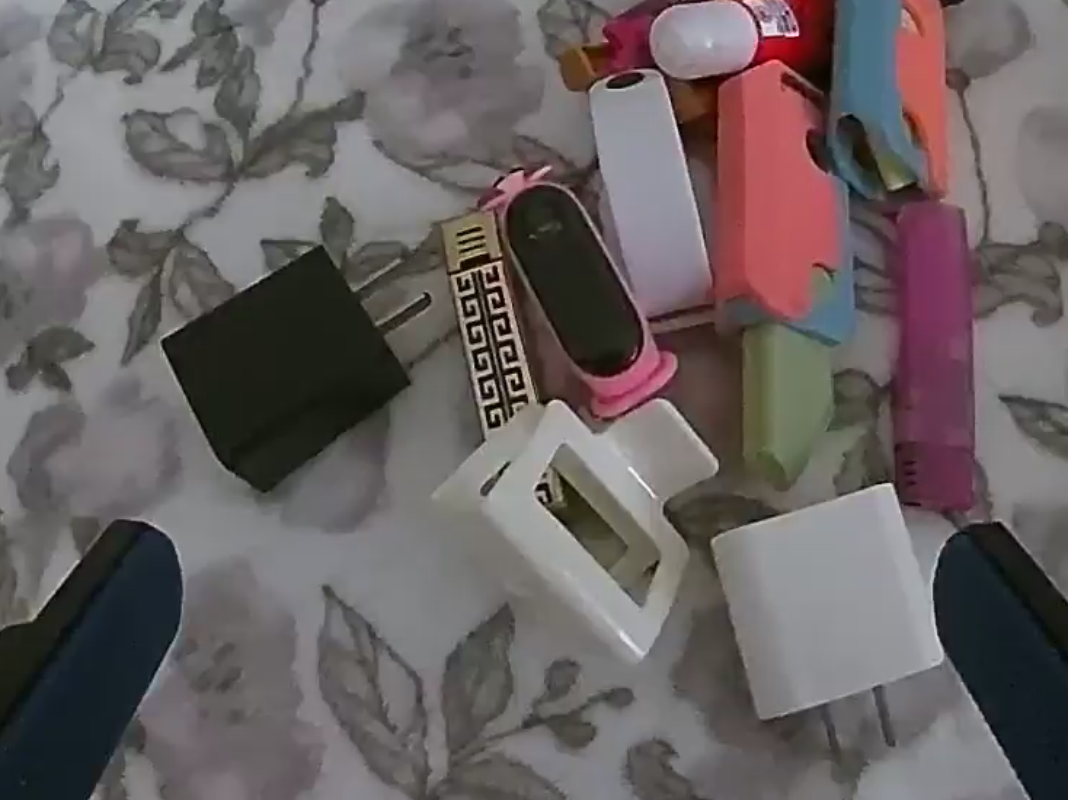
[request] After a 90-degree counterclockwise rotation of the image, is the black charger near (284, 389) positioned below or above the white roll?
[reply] below
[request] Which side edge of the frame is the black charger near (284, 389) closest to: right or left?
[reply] left
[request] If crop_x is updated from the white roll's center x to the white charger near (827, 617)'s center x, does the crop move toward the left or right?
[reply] right
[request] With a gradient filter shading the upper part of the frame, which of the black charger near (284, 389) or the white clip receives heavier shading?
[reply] the black charger
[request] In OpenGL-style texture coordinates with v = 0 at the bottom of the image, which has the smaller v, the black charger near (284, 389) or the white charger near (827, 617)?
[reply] the white charger
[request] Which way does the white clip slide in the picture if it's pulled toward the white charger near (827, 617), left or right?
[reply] right
